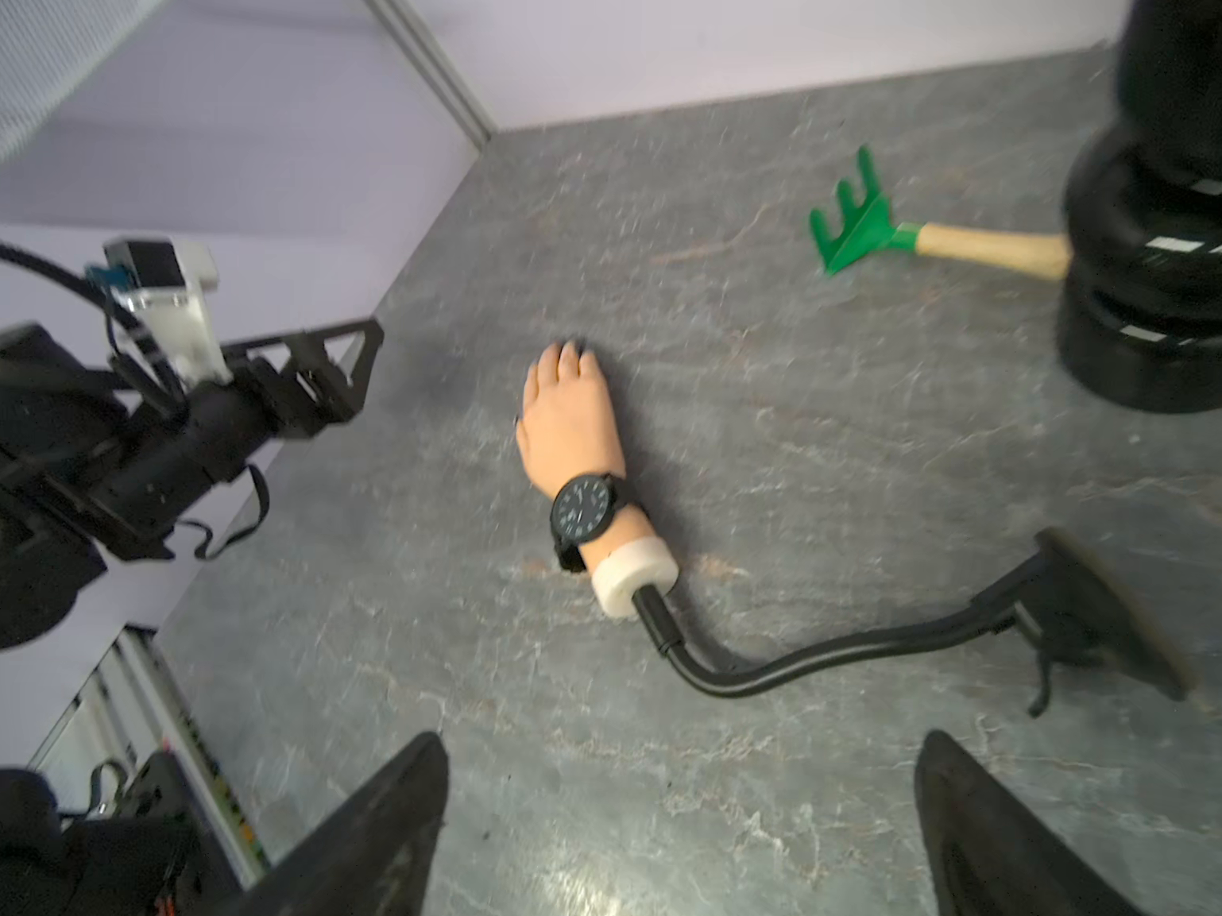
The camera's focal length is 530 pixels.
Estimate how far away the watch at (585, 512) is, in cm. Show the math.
Actual size ≈ 5.6 cm
Edge pixels: (555, 552), (614, 475)
Size in the image = √((614 − 555)² + (552 − 475)²) = 97 px
Depth = focal length × actual size ÷ size in the image = 530 × 5.6 ÷ 97 = 30.6 cm
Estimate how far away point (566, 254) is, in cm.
52.1
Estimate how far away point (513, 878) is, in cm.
29.5
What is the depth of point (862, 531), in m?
0.290
